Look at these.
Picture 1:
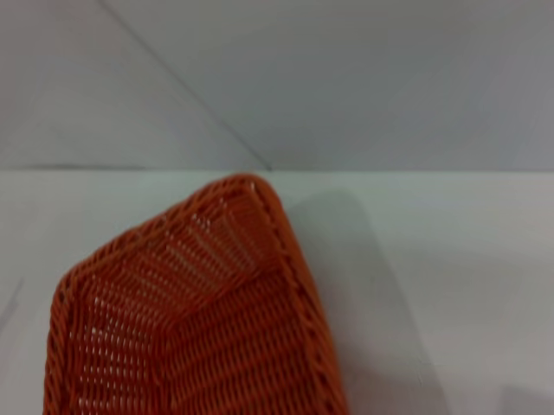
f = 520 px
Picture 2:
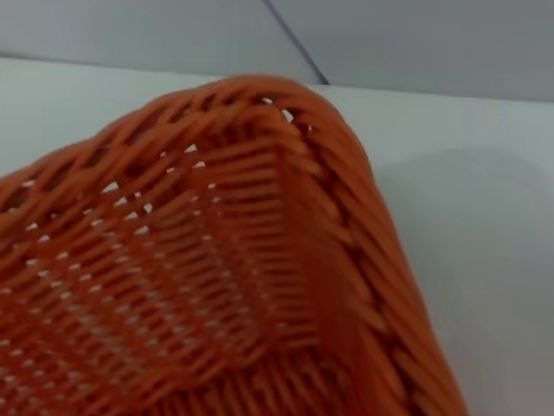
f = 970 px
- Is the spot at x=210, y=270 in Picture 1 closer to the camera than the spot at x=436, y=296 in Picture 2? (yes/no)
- No
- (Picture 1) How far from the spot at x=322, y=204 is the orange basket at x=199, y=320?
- 14.8 cm
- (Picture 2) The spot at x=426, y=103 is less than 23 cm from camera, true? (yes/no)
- No
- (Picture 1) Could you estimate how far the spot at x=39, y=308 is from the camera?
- 59.2 cm
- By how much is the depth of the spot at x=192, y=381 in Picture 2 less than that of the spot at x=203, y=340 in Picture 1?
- 12.4 cm
